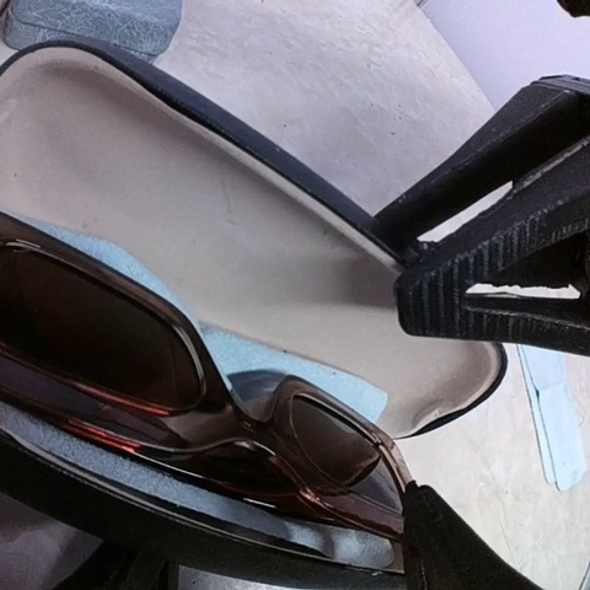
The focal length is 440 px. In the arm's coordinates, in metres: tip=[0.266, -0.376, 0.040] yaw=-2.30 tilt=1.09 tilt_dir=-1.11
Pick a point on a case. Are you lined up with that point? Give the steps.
Case: pixel (108, 113)
Where the gripper would land if lowered straight down: (289, 510)
Gap right in the image ≈ -0.062 m
Gap up in the image ≈ 0.072 m
Image right, in the arm's axes = (cos(yaw), sin(yaw)) = (cos(-2.30), sin(-2.30)) = (-0.666, -0.746)
Image up, in the arm's axes = (-sin(yaw), cos(yaw)) = (0.746, -0.666)
Move = gap right × image right + gap up × image up = -0.062 × (-0.666, -0.746) + 0.072 × (0.746, -0.666) = (0.095, -0.002) m
New position = tip + move = (0.266, -0.376) + (0.095, -0.002) = (0.361, -0.378) m
Distance to move = √(0.095² + (-0.002)²) = 0.095 m
Lined up (within 0.02 m)? 0.095 ≥ 0.02, so no
